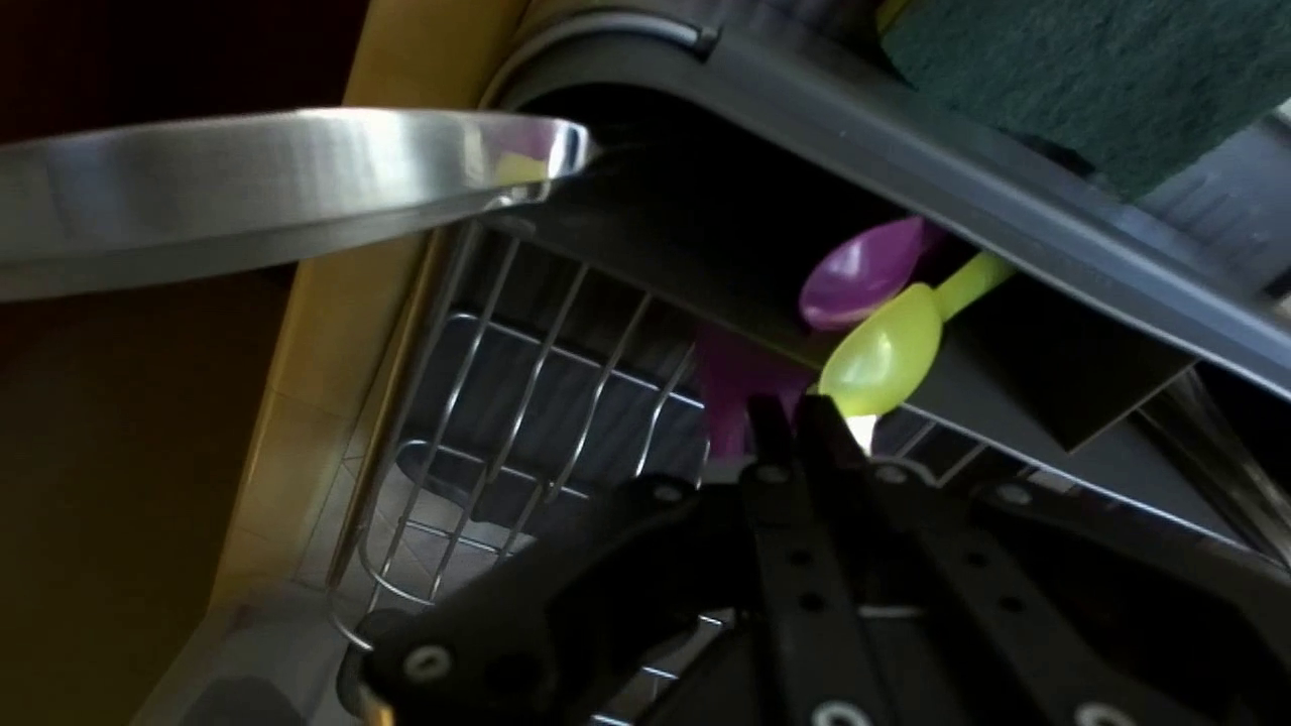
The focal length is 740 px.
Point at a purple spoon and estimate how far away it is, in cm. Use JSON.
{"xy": [862, 270], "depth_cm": 18.1}
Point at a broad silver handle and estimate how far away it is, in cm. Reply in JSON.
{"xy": [163, 203], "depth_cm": 12.5}
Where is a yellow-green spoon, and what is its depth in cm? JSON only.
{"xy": [881, 361], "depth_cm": 18.2}
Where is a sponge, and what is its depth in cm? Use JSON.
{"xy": [1132, 79], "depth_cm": 23.2}
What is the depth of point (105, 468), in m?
1.164
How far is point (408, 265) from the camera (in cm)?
38.0
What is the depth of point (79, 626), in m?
1.019
